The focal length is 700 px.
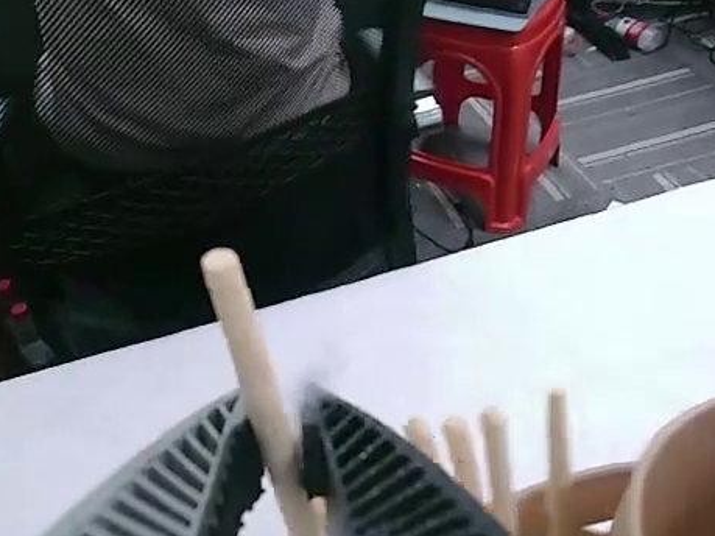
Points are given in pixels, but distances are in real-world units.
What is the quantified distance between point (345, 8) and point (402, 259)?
11.94 inches

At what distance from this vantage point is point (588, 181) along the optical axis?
4.677 ft

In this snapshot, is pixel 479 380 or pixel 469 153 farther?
pixel 469 153

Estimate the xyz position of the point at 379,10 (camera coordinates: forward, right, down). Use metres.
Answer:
(0.698, 0.021, -0.254)

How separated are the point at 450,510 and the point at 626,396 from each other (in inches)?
12.62

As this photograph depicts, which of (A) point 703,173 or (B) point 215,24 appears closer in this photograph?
(B) point 215,24

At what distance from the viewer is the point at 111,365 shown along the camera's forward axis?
1.422 ft

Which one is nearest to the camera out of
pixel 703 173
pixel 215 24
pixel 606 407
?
pixel 606 407

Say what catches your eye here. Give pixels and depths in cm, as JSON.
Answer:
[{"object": "red stool", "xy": [496, 77], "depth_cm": 122.4}]

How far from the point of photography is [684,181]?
1.410 meters

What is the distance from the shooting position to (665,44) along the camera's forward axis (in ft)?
5.721

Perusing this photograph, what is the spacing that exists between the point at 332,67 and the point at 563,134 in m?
0.943

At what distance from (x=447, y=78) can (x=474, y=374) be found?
1.130 m

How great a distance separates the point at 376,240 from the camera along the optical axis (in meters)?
0.846

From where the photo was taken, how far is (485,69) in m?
1.228

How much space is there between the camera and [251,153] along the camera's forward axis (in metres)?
0.713

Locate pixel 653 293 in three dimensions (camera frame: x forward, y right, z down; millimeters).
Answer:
(435, 176, 15)

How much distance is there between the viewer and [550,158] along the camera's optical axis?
4.834 ft
